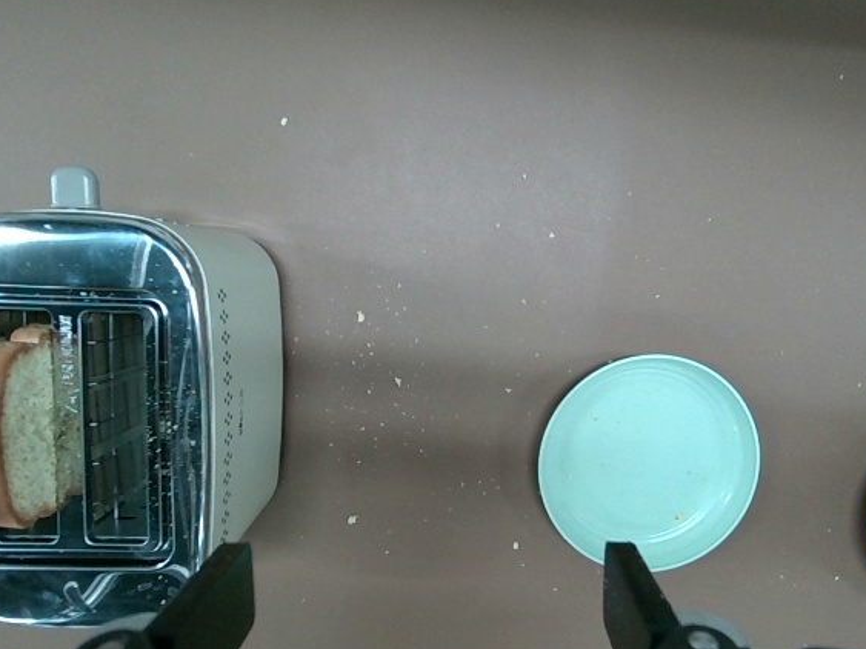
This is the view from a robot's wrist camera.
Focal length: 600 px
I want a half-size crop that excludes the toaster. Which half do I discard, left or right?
left
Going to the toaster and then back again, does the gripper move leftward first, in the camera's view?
yes
